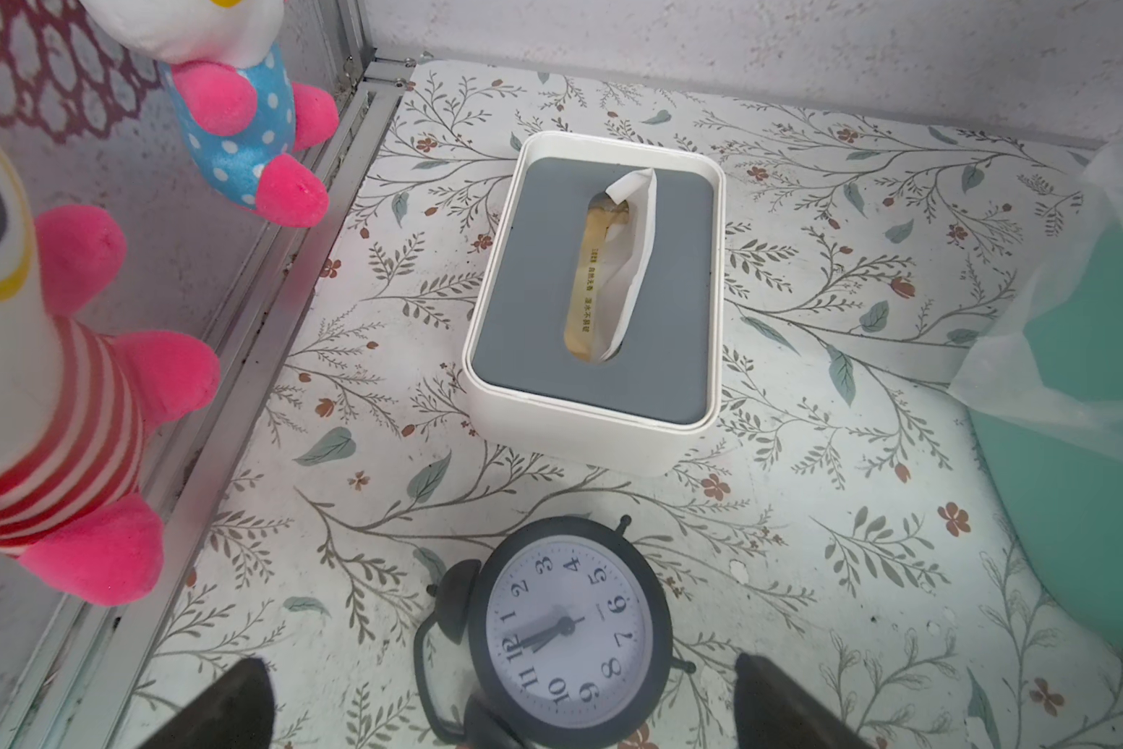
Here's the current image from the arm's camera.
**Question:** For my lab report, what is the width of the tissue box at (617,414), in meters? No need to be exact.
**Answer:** about 0.12m

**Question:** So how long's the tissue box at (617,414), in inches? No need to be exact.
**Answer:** about 7in

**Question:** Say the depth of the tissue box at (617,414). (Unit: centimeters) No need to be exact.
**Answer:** about 22cm

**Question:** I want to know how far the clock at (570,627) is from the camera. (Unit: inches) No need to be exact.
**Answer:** about 8in

